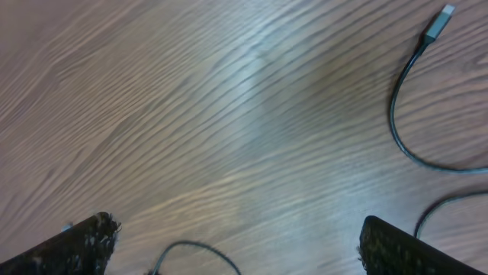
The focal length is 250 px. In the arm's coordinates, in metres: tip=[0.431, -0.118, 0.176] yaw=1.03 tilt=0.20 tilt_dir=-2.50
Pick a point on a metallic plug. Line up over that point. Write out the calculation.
Metallic plug: at (441, 21)
Where the gripper would land: (275, 110)
Error right in the image ≈ 0.133 m
Error up in the image ≈ 0.085 m
Image right, in the arm's axes = (cos(yaw), sin(yaw)) = (cos(1.03), sin(1.03)) = (0.515, 0.857)
Image up, in the arm's axes = (-sin(yaw), cos(yaw)) = (-0.857, 0.515)
Move = error right × image right + error up × image up = 0.133 × (0.515, 0.857) + 0.085 × (-0.857, 0.515) = (-0.004, 0.158) m
New position = tip + move = (0.431, -0.118) + (-0.004, 0.158) = (0.427, 0.040) m
Length of the move = √((-0.004)² + 0.158²) = 0.158 m
Lined up before moving (within 0.02 m)? 0.158 ≥ 0.02, so no
